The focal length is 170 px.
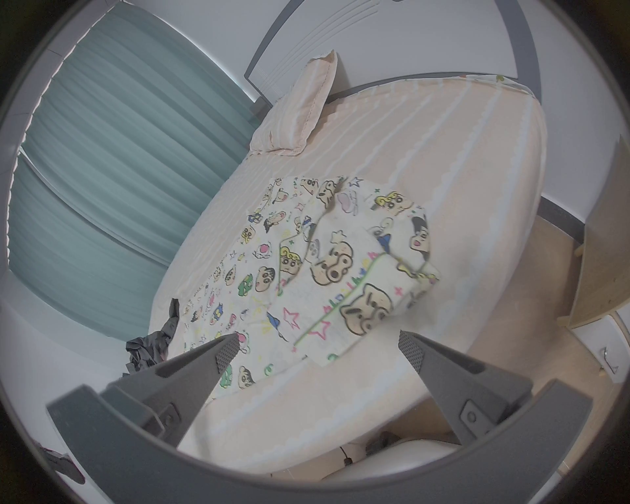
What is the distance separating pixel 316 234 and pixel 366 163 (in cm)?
16.5

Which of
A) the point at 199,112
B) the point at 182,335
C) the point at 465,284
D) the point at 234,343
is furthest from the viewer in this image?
the point at 199,112

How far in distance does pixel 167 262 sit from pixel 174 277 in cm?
83.6

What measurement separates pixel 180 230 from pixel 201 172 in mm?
577

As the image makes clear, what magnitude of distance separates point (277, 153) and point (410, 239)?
64.0 centimetres

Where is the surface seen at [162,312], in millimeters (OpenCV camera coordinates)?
(-875, 348, 735)

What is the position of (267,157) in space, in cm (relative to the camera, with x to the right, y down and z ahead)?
(-20.5, -41.6, 67.3)

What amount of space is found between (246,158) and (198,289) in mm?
964

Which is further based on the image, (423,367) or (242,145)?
(242,145)

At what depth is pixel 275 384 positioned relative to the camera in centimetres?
18.4

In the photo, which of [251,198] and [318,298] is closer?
[318,298]

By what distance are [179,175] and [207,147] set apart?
0.339 m

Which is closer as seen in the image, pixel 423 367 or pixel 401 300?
pixel 423 367

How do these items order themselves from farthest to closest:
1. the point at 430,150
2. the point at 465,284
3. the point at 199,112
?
the point at 199,112 > the point at 430,150 > the point at 465,284

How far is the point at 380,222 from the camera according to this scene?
0.210 meters

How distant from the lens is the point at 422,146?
0.740ft

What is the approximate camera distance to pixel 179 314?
1.718ft

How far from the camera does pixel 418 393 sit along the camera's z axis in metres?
0.108

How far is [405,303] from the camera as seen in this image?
14.4 cm

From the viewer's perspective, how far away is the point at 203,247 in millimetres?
654

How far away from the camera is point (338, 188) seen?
268mm

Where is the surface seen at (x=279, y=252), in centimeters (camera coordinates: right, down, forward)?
(-5.8, 0.1, 27.6)

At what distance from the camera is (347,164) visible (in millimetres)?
317
